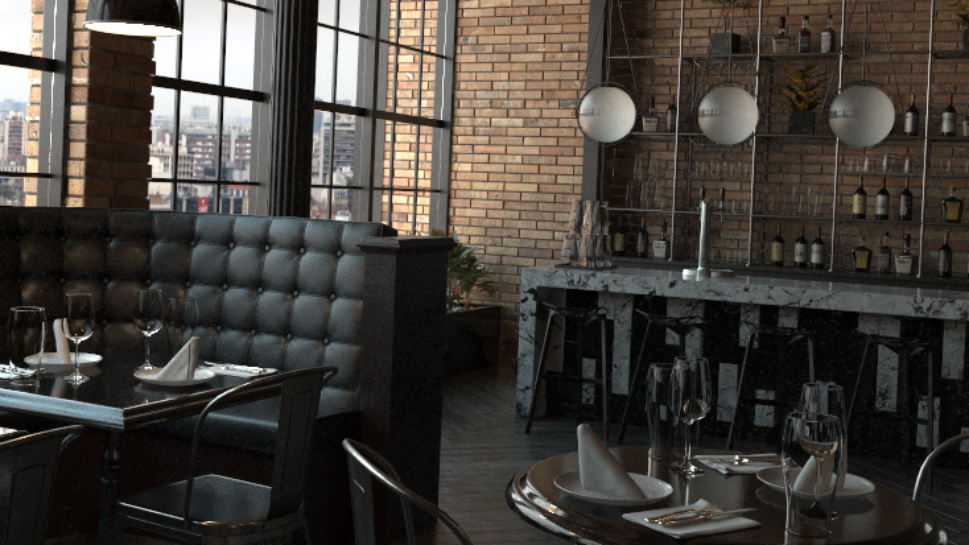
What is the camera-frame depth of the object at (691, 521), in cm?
215.0
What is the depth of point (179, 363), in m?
3.333
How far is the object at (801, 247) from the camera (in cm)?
835.1
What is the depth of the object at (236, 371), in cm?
362.5
